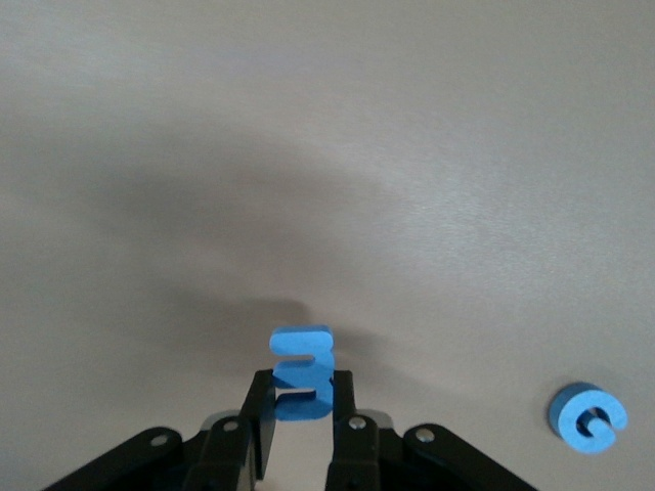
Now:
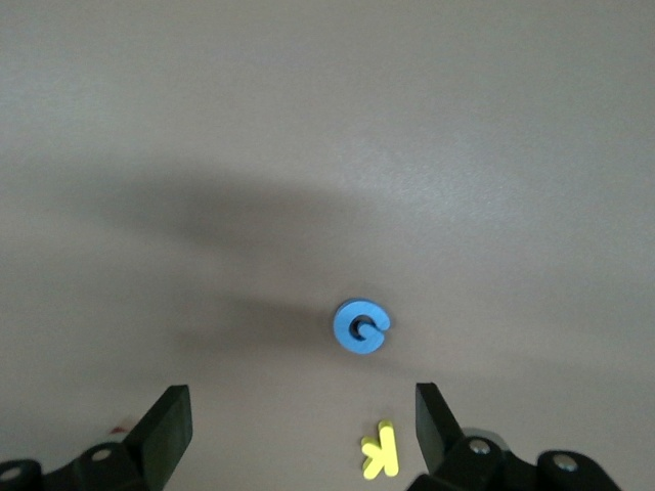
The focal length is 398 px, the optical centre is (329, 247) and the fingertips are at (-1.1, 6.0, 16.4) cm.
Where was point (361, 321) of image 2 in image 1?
[591, 414]
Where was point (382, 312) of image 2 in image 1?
[618, 406]
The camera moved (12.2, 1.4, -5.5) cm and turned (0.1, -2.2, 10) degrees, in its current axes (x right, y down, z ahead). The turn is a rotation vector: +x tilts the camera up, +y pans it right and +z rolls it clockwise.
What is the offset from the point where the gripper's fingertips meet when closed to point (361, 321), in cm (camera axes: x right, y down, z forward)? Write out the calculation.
In image 1: (591, 414)
Lens distortion: small
Corrected for the turn = (591, 414) rotated by (-0.1, 2.2, -10) degrees = (640, 369)
Disparity in x = 640 - 361 = 279 px
Pixels from centre = 640 - 329 = 311 px
Depth = (focal length * move right - pixels from centre * move ahead) / disparity = (398 * 12.2 - 311 * (-5.5)) / 279 = (4855.6 - (-1710.5)) / 279 = 6566.1 / 279 = 23.5 cm
Right of the camera = (x - centre x) * depth / focal length = (361 - 329) * 23.5 / 398 = 1.9 cm
Down from the camera = (y - centre y) * depth / focal length = (321 - 247) * 23.5 / 398 = 4.4 cm
From the fingertips = (right, down, depth) - fingertips = (1.9, 4.4, 23.5) - (-1.1, 6.0, 16.4) = (3.0, -1.6, 7.1) cm
Between the fingers? no
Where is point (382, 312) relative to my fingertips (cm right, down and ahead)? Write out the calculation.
In image 1: (618, 406)
Lens distortion: small
Corrected for the turn = (618, 406) rotated by (-0.1, 2.2, -10) degrees = (667, 356)
Disparity in x = 667 - 382 = 285 px
Pixels from centre = 667 - 329 = 338 px
Depth = (focal length * move right - pixels from centre * move ahead) / disparity = (398 * 12.2 - 338 * (-5.5)) / 285 = (4855.6 - (-1859)) / 285 = 6714.6 / 285 = 23.6 cm
Right of the camera = (x - centre x) * depth / focal length = (382 - 329) * 23.6 / 398 = 3.1 cm
Down from the camera = (y - centre y) * depth / focal length = (312 - 247) * 23.6 / 398 = 3.9 cm
From the fingertips = (right, down, depth) - fingertips = (3.1, 3.9, 23.6) - (-1.1, 6.0, 16.4) = (4.2, -2.1, 7.2) cm
Between the fingers? no
